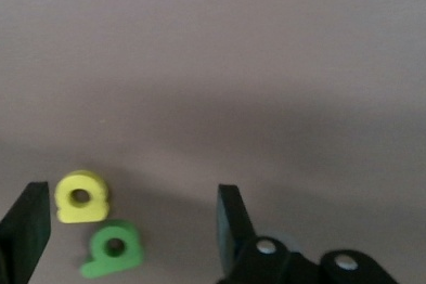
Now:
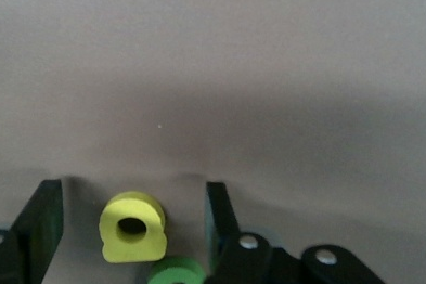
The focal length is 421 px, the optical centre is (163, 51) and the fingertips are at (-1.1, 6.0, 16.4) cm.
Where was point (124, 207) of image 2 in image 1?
[75, 181]
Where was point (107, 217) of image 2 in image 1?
[62, 188]
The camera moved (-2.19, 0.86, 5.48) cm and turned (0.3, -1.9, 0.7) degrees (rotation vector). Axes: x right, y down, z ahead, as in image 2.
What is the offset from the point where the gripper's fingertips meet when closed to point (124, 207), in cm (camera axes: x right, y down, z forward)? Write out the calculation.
Same point in image 1: (75, 181)
Lens distortion: small
Without the rotation = (75, 181) rotated by (-0.3, 1.9, -0.7) degrees = (91, 184)
Parallax in x = 91 − 124 = -33 px
Pixels from centre = 91 − 163 = -72 px
Depth = (focal length × move right − pixels from centre × move ahead) / parallax = (421 × (-2.19) − (-72) × 5.48) / (-33) = (-921.99 − (-394.56)) / (-33) = -527.43 / (-33) = 16.0 cm
Right of the camera = (x − centre x) × depth / focal length = (124 − 163) × 16.0 / 421 = -1.5 cm
Down from the camera = (y − centre y) × depth / focal length = (207 − 51) × 16.0 / 421 = 5.9 cm
Offset = (right, down, depth) − fingertips = (-1.5, 5.9, 16.0) − (-1.1, 6.0, 16.4) = (-0.4, -0.1, -0.4) cm
Between the fingers? yes
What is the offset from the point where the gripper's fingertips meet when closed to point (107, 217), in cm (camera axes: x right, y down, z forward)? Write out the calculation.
Same point in image 1: (62, 188)
Lens distortion: small
Without the rotation = (62, 188) rotated by (-0.3, 1.9, -0.7) degrees = (78, 191)
Parallax in x = 78 − 107 = -29 px
Pixels from centre = 78 − 163 = -85 px
Depth = (focal length × move right − pixels from centre × move ahead) / parallax = (421 × (-2.19) − (-85) × 5.48) / (-29) = (-921.99 − (-465.8)) / (-29) = -456.19 / (-29) = 15.7 cm
Right of the camera = (x − centre x) × depth / focal length = (107 − 163) × 15.7 / 421 = -2.1 cm
Down from the camera = (y − centre y) × depth / focal length = (217 − 51) × 15.7 / 421 = 6.2 cm
Offset = (right, down, depth) − fingertips = (-2.1, 6.2, 15.7) − (-1.1, 6.0, 16.4) = (-1.0, 0.2, -0.7) cm
Between the fingers? yes
